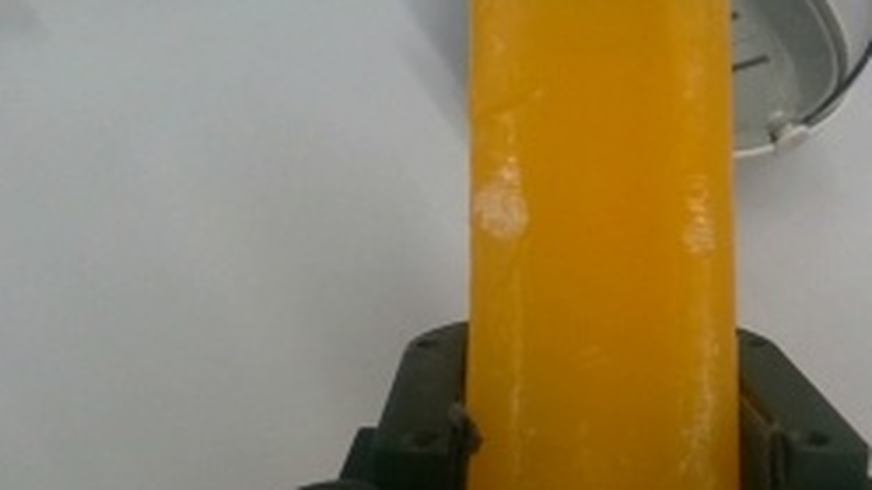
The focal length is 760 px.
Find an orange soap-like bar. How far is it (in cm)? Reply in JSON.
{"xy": [600, 383], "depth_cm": 8.2}
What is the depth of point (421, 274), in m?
0.229
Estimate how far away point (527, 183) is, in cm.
8.4
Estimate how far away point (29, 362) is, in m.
0.222
